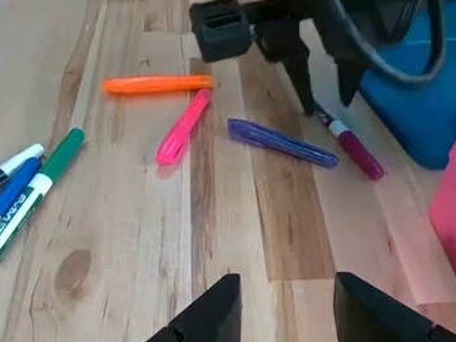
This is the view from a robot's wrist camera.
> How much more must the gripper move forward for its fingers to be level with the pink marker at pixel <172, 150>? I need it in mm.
185
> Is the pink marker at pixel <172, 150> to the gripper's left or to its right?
left
